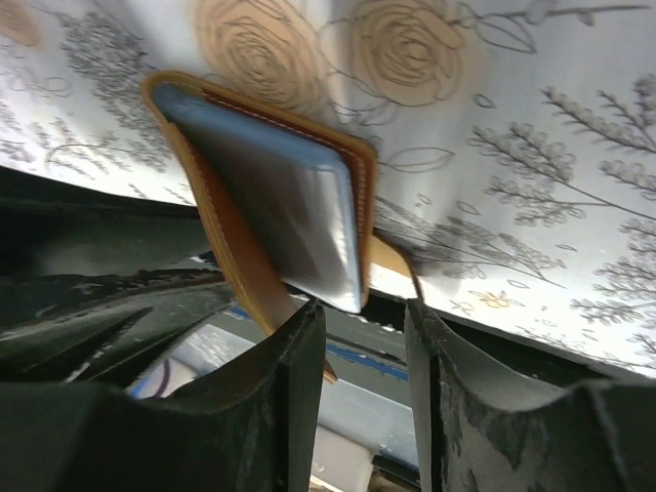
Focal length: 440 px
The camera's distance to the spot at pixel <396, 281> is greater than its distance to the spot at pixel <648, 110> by 10.1 cm.
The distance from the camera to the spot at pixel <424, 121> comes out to 10.8 cm.
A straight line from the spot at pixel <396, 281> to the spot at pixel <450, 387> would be 10.6 cm long.
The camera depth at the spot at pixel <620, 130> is 8.5 cm.
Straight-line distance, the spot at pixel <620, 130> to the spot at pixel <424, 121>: 4.3 cm.
